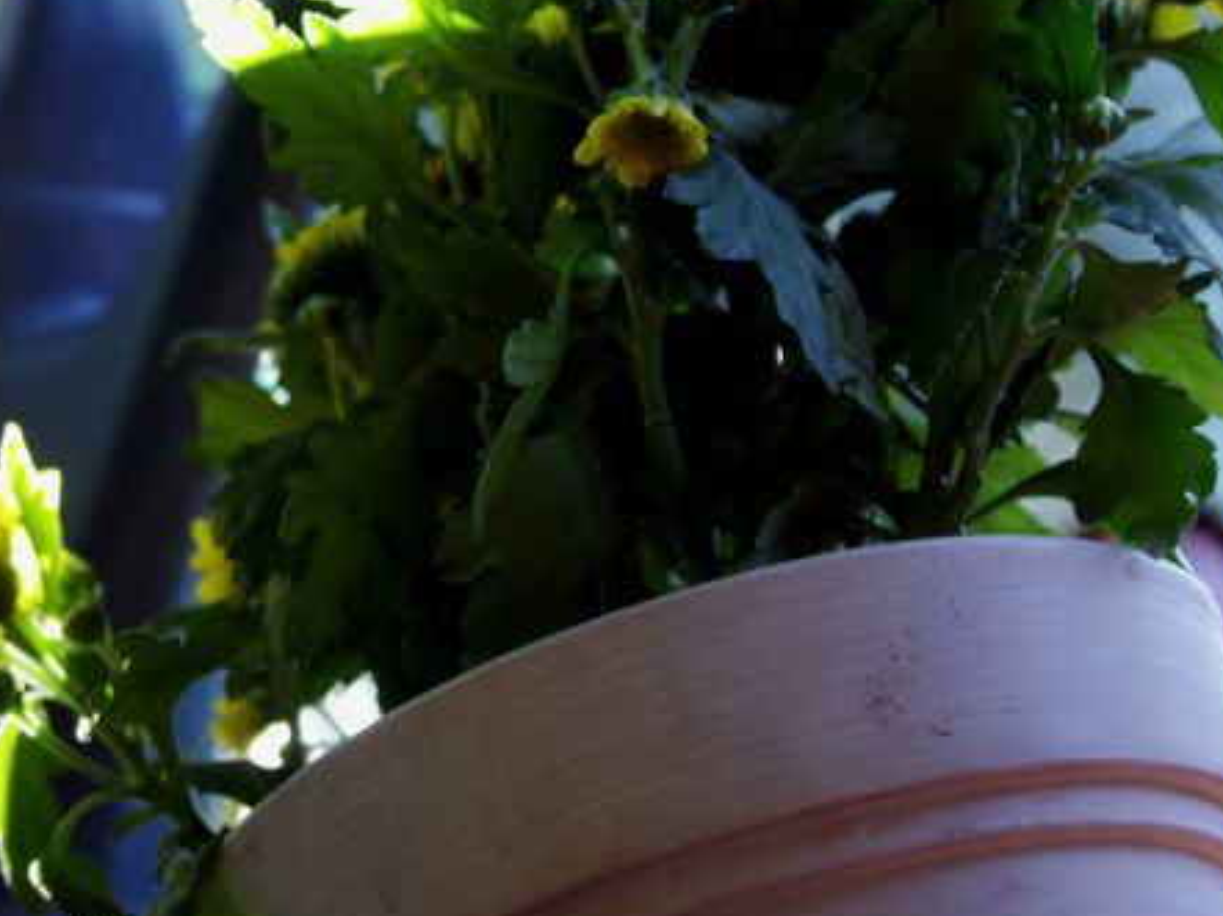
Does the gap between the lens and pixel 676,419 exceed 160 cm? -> No
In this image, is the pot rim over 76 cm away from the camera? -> Yes
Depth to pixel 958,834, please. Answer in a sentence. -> Seen from the camera, pixel 958,834 lies at a depth of 94.0 cm.
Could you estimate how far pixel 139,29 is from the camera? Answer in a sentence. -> The estimated depth of pixel 139,29 from the camera is 140.4 cm.
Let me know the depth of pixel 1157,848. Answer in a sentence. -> From the viewpoint of this photo, pixel 1157,848 is 96.4 cm away.
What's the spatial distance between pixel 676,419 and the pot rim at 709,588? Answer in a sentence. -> The Euclidean distance from pixel 676,419 to the pot rim at 709,588 measures 7.7 cm.
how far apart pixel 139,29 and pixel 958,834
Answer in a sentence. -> The vector from pixel 139,29 to pixel 958,834 has a length of 52.2 cm.
